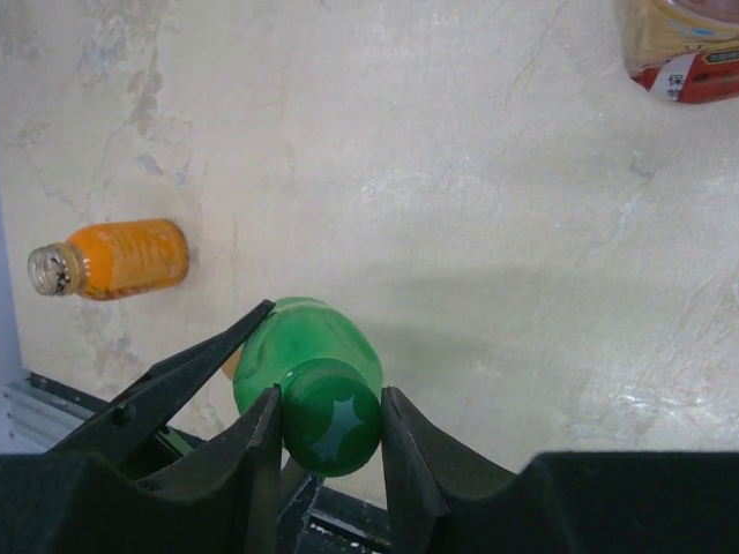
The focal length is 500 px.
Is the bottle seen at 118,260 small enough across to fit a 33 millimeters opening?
No
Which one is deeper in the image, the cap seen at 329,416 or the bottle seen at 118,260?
bottle
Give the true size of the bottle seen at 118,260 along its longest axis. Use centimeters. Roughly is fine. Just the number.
12
